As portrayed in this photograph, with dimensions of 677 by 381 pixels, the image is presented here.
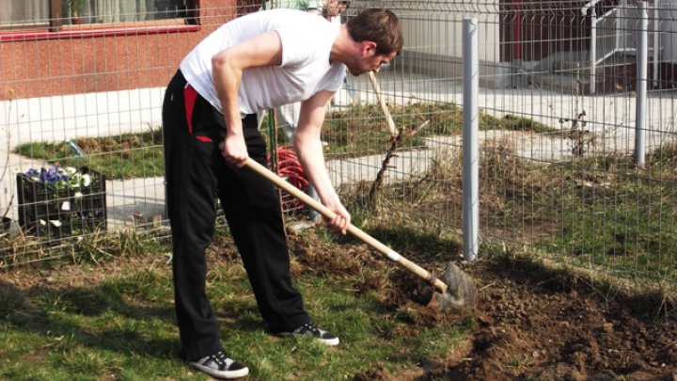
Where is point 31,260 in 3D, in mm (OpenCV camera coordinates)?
(-2011, 456, 6105)

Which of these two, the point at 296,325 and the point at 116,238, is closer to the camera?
the point at 296,325

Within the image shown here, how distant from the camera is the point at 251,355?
476cm

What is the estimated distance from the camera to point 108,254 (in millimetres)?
6277

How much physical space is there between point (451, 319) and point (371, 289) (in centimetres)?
71

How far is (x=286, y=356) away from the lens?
475 centimetres

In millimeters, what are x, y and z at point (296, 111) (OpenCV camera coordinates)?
(-378, -714, 8422)

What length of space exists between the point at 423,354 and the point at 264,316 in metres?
0.89

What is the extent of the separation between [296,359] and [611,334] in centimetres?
167

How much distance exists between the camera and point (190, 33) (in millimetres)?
10406

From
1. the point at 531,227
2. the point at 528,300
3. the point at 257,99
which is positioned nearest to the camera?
the point at 257,99

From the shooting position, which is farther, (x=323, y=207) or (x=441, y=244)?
(x=441, y=244)

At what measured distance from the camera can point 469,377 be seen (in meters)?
4.41

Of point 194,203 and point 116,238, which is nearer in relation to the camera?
point 194,203

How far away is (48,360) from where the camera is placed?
4727 mm

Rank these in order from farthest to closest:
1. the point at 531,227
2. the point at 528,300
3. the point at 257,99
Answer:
the point at 531,227
the point at 528,300
the point at 257,99

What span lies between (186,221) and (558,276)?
2.37 meters

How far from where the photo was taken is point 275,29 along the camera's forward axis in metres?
4.19

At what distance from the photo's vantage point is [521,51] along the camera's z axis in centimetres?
734

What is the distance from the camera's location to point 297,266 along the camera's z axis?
6113mm

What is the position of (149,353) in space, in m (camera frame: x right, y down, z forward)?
(-0.98, 0.84, 4.80)

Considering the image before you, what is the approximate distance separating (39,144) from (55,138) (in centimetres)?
29

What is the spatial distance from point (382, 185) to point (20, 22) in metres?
4.54
